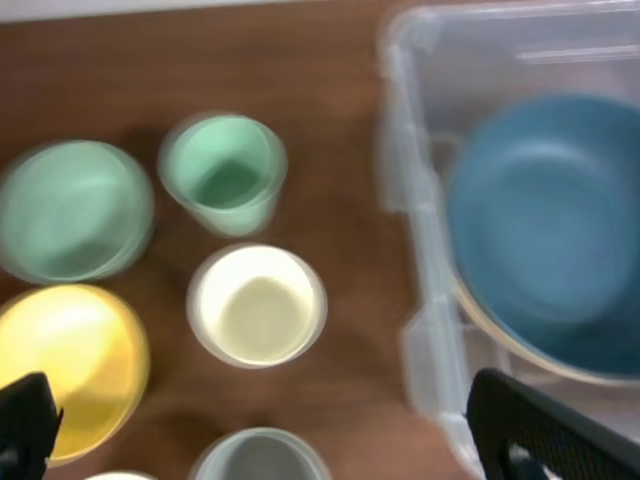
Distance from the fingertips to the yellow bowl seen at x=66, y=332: 31 centimeters.
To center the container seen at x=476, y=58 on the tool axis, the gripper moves 15 centimeters to the right and 5 centimeters up.
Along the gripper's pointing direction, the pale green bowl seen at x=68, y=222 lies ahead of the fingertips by 29 centimeters.
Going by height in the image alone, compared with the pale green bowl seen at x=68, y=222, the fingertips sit lower.
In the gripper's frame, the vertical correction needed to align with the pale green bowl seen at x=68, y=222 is 9 centimeters down.
